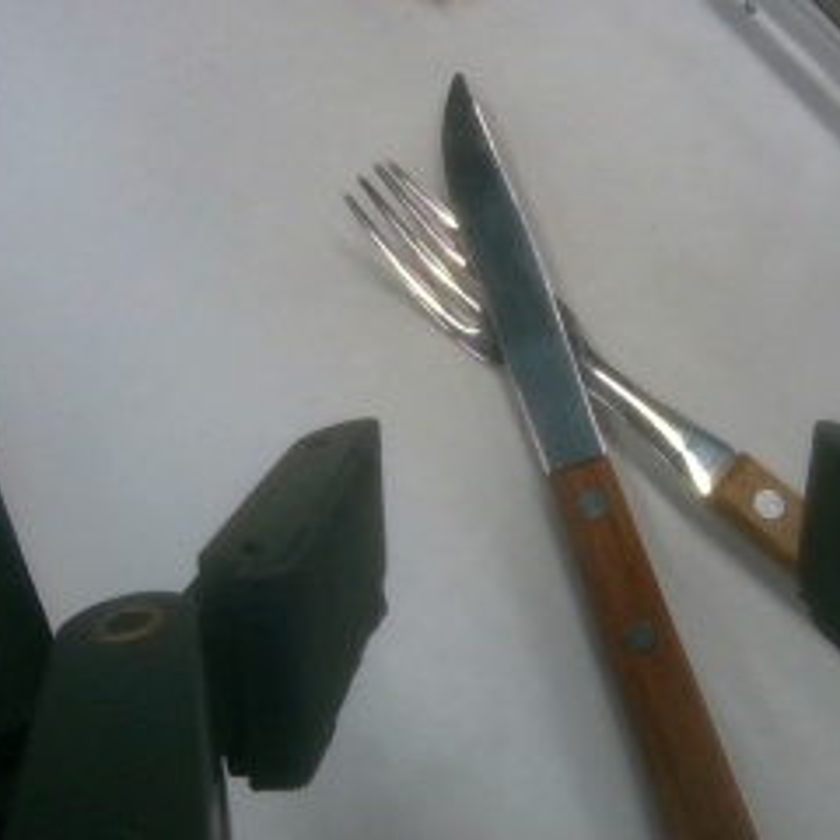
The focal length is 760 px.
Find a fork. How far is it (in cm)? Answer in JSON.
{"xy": [722, 474], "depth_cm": 15.5}
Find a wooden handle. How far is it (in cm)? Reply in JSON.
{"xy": [603, 516], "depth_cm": 15.1}
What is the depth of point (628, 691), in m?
0.142
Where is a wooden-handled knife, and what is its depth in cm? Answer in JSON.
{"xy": [698, 796], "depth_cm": 13.4}
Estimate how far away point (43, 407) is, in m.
0.174
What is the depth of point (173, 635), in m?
0.063
